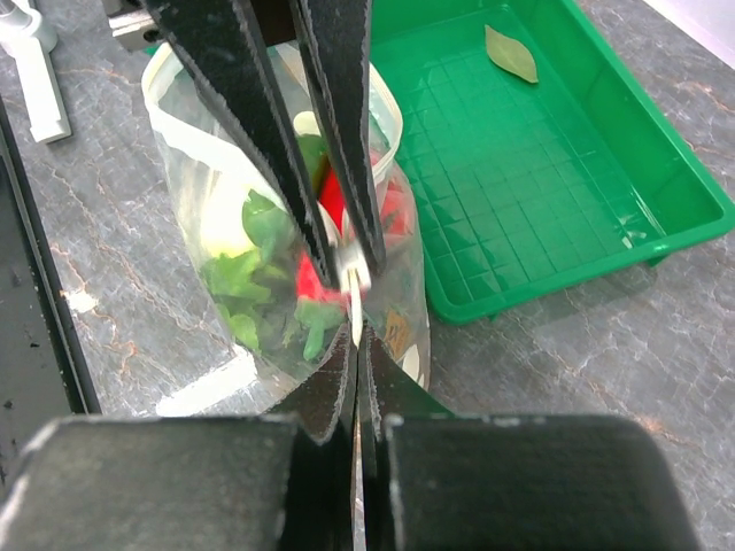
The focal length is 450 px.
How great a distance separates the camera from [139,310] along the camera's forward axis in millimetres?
400

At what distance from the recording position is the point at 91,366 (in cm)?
38.1

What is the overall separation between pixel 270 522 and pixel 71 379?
0.431 metres

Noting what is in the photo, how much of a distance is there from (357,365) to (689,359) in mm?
362

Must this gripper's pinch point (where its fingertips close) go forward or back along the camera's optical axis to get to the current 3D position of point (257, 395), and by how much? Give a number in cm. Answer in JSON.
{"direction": "forward", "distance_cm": 21.6}

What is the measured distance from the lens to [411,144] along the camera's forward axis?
0.454m

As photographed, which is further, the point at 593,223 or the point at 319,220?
the point at 593,223

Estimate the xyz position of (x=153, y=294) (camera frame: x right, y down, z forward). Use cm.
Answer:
(-19.2, 1.6, 40.5)

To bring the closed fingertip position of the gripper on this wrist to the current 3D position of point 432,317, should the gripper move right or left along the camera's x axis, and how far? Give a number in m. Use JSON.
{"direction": "right", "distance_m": 0.059}

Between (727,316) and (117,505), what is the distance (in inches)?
18.35

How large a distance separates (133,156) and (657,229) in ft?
1.697

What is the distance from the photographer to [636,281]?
0.386 metres

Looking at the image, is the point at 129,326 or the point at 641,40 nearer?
the point at 129,326

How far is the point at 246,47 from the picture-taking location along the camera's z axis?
90 mm

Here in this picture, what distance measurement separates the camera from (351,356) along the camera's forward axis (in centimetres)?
11.7

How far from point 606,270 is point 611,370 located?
0.088 m

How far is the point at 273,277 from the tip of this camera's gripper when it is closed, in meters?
0.064

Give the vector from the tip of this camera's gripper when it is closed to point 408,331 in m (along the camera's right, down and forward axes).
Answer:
(0.021, 0.004, 0.054)

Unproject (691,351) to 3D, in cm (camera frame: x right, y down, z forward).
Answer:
(26.5, 6.1, 36.0)

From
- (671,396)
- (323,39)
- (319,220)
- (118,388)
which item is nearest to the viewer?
(323,39)

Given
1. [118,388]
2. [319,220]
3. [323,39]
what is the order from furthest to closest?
[118,388]
[319,220]
[323,39]

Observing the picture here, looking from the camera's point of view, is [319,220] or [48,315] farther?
[48,315]

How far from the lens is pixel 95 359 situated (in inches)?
15.11

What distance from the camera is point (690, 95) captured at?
464 millimetres

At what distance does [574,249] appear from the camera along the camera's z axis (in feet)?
1.308

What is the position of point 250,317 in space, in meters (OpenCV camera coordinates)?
(-0.053, 0.019, 0.208)

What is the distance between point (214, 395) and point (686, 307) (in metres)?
0.401
